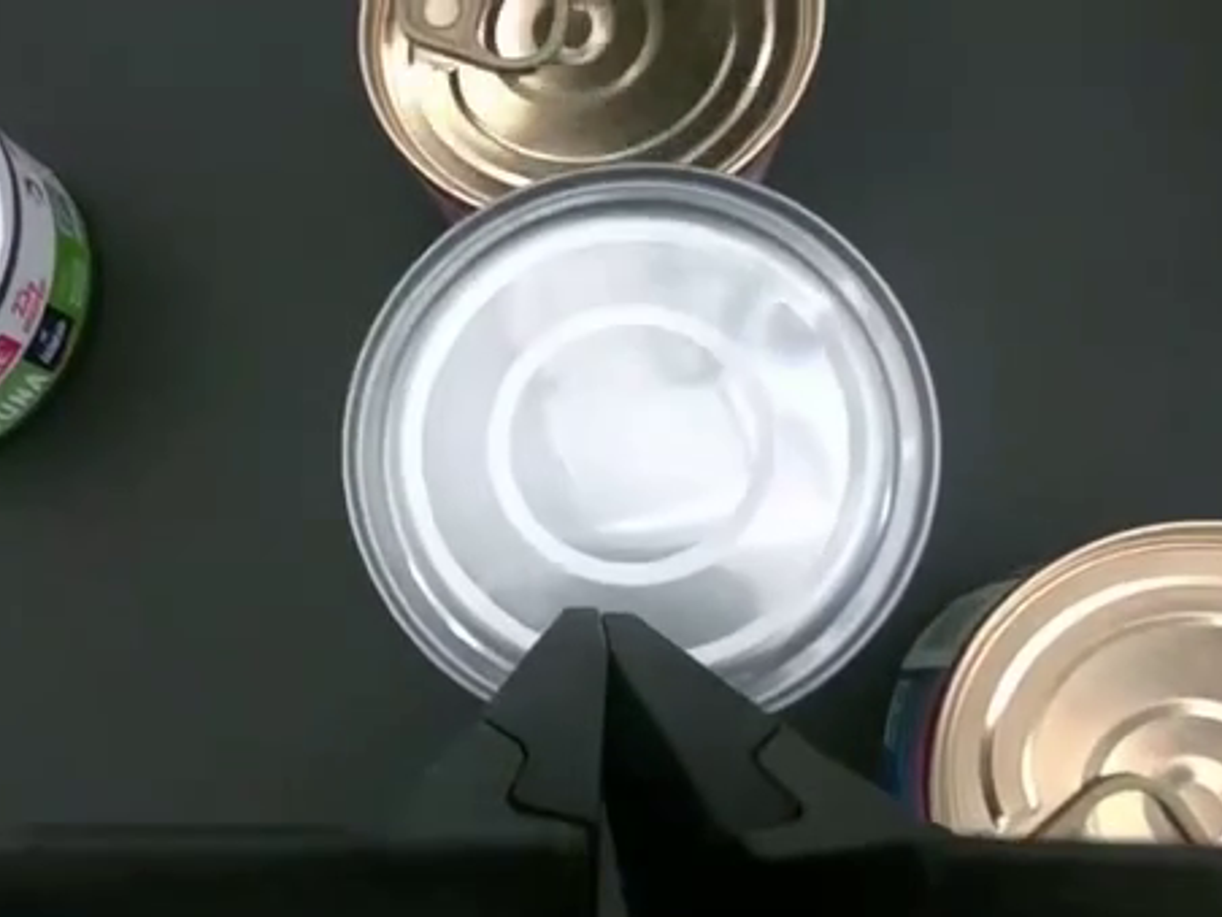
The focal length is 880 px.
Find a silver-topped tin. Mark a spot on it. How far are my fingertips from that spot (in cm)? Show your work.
Where the fingertips would meet: at (599, 643), depth ≈ 10.9 cm
Silver-topped tin: at (642, 420), depth ≈ 12.9 cm
Ahead = object depth − fingertip depth = 12.9 − 10.9 = 2.0 cm
Right of the fingertips ≈ 0.8 cm
Down from the fingertips ≈ -2.9 cm
Total distance = √(ahead² + right² + down²) = √(2.0² + 0.8² + (-2.9)²) = 3.6 cm
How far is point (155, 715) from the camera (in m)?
0.196
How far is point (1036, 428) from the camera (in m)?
0.183
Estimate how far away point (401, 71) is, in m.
0.162
